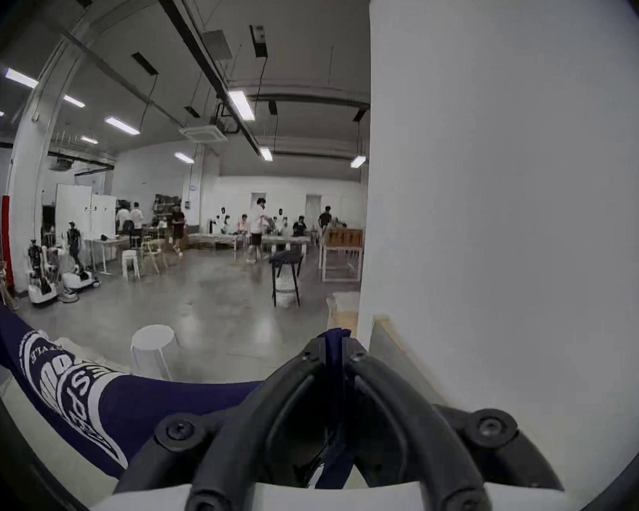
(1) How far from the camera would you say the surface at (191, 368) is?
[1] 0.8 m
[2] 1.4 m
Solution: 2
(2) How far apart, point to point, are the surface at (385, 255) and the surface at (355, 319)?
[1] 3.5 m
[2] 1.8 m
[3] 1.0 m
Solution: 2
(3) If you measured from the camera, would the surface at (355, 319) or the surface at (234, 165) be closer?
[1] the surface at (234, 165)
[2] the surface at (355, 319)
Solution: 2
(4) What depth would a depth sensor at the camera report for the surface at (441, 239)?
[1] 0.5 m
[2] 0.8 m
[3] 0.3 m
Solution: 1
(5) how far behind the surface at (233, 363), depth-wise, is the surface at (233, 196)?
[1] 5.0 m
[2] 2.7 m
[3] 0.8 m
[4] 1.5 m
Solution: 1
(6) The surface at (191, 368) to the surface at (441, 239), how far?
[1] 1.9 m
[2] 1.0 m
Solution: 1
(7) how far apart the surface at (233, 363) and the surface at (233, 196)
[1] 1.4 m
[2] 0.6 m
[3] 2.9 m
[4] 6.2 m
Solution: 4
